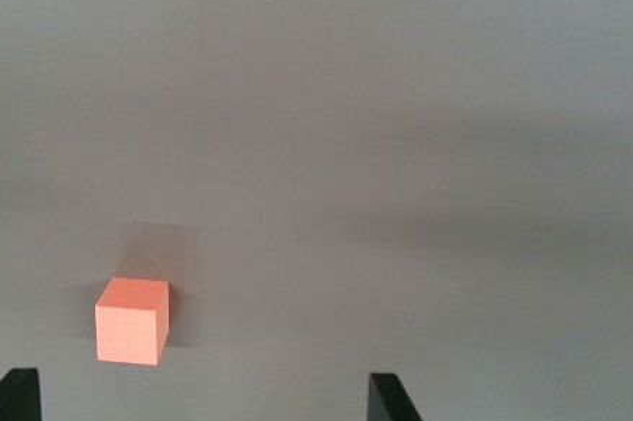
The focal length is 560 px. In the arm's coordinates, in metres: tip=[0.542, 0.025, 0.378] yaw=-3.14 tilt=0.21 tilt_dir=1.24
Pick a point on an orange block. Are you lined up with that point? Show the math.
Orange block: pixel (131, 310)
Where the gripper would land: (257, 117)
Gap right in the picture ≈ -0.121 m
Gap up in the picture ≈ -0.179 m
Picture right, in the arm's axes = (cos(yaw), sin(yaw)) = (cos(-3.14), sin(-3.14)) = (-1.000, -0.002)
Picture up, in the arm's axes = (-sin(yaw), cos(yaw)) = (0.002, -1.000)
Move = gap right × picture right + gap up × picture up = -0.121 × (-1.000, -0.002) + (-0.179) × (0.002, -1.000) = (0.121, 0.179) m
New position = tip + move = (0.542, 0.025) + (0.121, 0.179) = (0.663, 0.204) m
Length of the move = √(0.121² + 0.179²) = 0.216 m
Lined up (within 0.02 m)? 0.216 ≥ 0.02, so no
